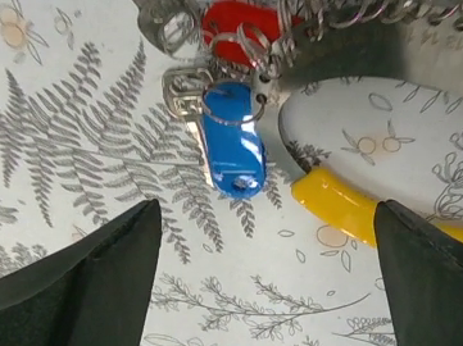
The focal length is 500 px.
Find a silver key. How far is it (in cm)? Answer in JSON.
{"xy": [168, 7], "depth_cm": 18.3}
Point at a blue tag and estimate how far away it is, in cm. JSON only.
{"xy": [236, 160], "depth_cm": 19.4}
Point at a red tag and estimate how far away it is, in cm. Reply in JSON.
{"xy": [225, 16], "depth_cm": 17.8}
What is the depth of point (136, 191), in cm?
22.3
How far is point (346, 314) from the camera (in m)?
0.222
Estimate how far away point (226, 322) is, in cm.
24.3
